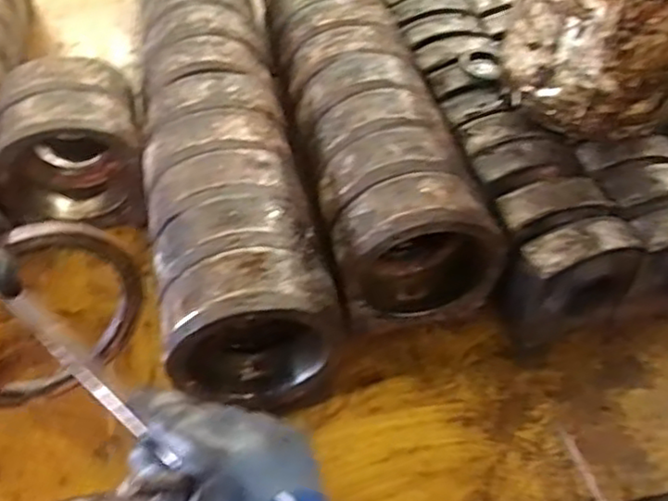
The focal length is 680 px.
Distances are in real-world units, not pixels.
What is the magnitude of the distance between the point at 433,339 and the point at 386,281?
0.365ft

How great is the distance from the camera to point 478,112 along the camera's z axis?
1.09 m

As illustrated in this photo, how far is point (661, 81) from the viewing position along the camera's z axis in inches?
37.08

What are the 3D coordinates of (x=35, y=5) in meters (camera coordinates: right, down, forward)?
(-0.705, -0.580, 1.557)

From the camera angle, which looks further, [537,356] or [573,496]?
[537,356]

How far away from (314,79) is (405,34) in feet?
0.81

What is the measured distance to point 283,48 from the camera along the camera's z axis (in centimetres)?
118.8

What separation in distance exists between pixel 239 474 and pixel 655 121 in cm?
89.3

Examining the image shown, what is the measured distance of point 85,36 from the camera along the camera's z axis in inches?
59.61

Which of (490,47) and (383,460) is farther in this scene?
(490,47)

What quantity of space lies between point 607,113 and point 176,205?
622 millimetres

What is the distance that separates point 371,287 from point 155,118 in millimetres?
426

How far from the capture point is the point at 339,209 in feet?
3.12

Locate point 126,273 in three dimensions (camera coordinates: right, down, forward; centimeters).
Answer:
(-16.1, 1.8, 52.0)

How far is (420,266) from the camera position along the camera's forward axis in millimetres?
1046

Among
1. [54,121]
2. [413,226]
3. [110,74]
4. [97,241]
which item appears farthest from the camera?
[110,74]

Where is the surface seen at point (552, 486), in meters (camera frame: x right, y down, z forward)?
(0.283, 0.306, 0.910)

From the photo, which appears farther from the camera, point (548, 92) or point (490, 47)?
point (490, 47)

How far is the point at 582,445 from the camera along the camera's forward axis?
941mm

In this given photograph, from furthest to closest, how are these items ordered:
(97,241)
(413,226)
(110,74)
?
(110,74), (413,226), (97,241)

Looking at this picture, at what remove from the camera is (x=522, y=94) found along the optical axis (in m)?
1.05

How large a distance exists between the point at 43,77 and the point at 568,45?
782 millimetres

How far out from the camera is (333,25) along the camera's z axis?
3.771 feet
